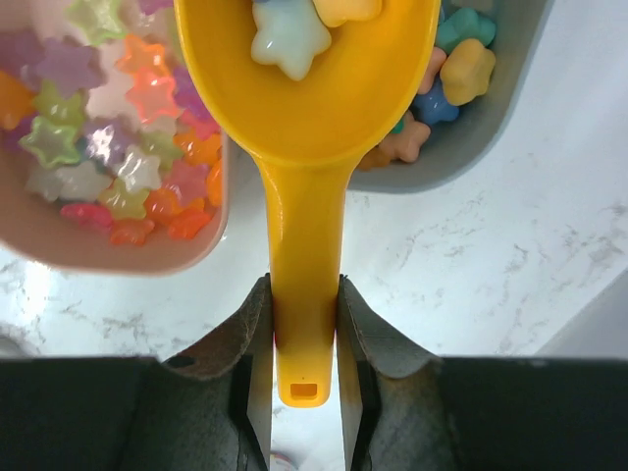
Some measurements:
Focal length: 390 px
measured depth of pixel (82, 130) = 161mm
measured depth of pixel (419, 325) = 251mm
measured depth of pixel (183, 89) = 153mm
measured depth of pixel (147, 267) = 165mm
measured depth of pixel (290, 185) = 97mm
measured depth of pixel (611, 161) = 199mm
